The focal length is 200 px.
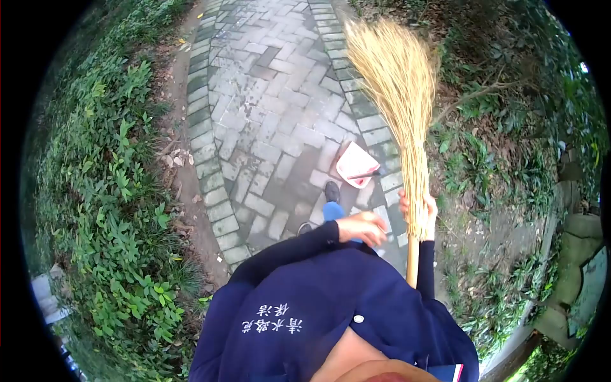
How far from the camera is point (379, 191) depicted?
4.678ft

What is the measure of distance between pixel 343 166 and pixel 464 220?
1.35 meters

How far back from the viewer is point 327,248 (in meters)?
0.45

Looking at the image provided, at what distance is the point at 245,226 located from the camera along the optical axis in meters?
1.40

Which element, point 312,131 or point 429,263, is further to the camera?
point 312,131

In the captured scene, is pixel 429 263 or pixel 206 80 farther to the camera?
pixel 206 80

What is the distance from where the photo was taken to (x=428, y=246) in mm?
447

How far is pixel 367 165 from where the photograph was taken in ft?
4.58

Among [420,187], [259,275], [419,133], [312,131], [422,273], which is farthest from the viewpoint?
[312,131]

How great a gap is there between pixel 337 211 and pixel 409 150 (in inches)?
31.10

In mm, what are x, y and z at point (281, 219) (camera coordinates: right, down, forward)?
(-276, 147, 1402)

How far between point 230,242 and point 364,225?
1297 mm

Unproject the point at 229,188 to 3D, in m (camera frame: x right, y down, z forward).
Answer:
(-0.702, -0.084, 1.415)

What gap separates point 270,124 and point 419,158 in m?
1.22

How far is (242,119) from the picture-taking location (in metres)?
1.41

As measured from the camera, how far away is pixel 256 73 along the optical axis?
4.675ft

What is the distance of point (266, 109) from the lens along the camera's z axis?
4.605 ft

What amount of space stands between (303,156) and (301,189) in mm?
242

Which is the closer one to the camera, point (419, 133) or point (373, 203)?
point (419, 133)

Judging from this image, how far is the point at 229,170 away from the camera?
1405mm

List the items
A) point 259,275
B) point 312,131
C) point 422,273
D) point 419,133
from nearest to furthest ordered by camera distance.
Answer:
point 259,275, point 422,273, point 419,133, point 312,131

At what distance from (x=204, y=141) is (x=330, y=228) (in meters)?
1.53

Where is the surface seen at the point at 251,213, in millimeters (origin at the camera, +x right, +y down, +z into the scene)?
(-502, 108, 1382)
